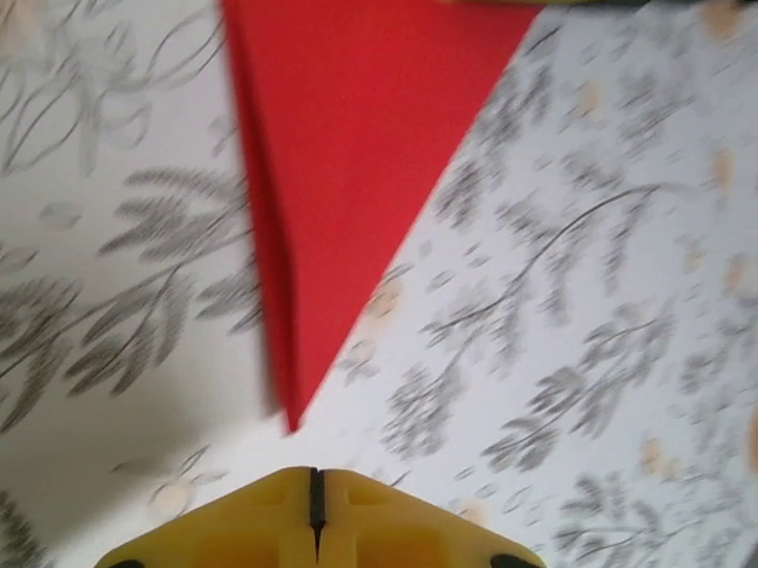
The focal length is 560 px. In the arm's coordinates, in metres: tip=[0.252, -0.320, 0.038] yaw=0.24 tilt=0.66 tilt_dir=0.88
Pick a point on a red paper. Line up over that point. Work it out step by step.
Red paper: at (364, 79)
Where the gripper would land: (247, 447)
Offset right in the picture ≈ 0.030 m
Offset up in the picture ≈ 0.079 m
Picture right, in the arm's axes = (cos(yaw), sin(yaw)) = (cos(0.24), sin(0.24)) = (0.971, 0.238)
Picture up, in the arm's axes = (-sin(yaw), cos(yaw)) = (-0.238, 0.971)
Move = offset right × picture right + offset up × picture up = 0.030 × (0.971, 0.238) + 0.079 × (-0.238, 0.971) = (0.010, 0.084) m
Goal = tip + move = (0.252, -0.320) + (0.010, 0.084) = (0.262, -0.236) m
Length of the move = √(0.010² + 0.084²) = 0.085 m
Lined up before moving (within 0.02 m)? 0.085 ≥ 0.02, so no
